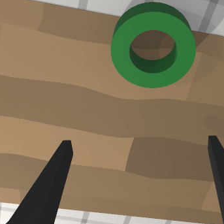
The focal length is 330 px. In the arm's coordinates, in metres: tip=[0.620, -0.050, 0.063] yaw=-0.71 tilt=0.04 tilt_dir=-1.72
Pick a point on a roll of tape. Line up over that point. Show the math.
Roll of tape: at (162, 66)
Going straight down, the gripper lands at: (140, 83)
Gap right in the image ~ 0.016 m
Gap up in the image ~ 0.010 m
Image right, in the arm's axes = (cos(yaw), sin(yaw)) = (cos(-0.71), sin(-0.71)) = (0.758, -0.652)
Image up, in the arm's axes = (-sin(yaw), cos(yaw)) = (0.652, 0.758)
Move = gap right * image right + gap up * image up = 0.016 * (0.758, -0.652) + 0.010 * (0.652, 0.758) = (0.019, -0.003) m
Target = tip + move = (0.620, -0.050) + (0.019, -0.003) = (0.639, -0.053) m
Distance to move = sqrt(0.019**2 + (-0.003)**2) = 0.019 m
Lined up before moving (within 0.02 m)? 0.019 < 0.02, so yes
